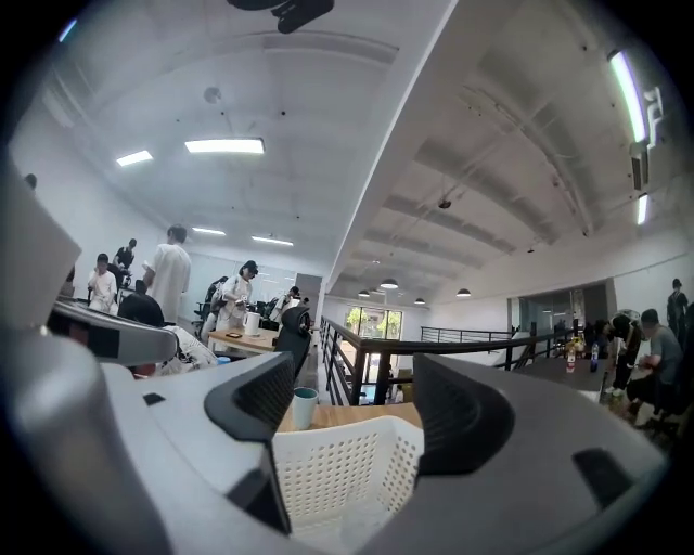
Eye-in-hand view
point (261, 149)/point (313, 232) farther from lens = Point (313, 232)
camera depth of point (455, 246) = 4.86 meters
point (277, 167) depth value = 2.79 meters
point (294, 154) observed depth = 2.48 meters
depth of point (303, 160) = 2.64 meters
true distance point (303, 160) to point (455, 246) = 5.01 meters
